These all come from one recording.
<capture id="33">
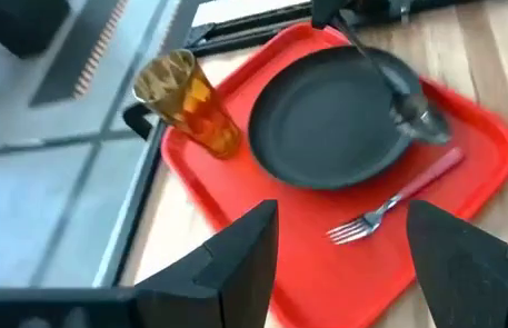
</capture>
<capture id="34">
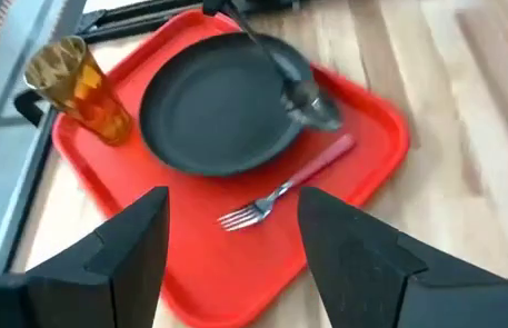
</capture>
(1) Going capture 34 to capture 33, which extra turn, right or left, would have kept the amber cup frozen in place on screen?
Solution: right
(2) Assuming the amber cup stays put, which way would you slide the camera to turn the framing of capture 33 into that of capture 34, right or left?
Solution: right
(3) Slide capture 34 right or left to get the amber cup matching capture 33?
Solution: right
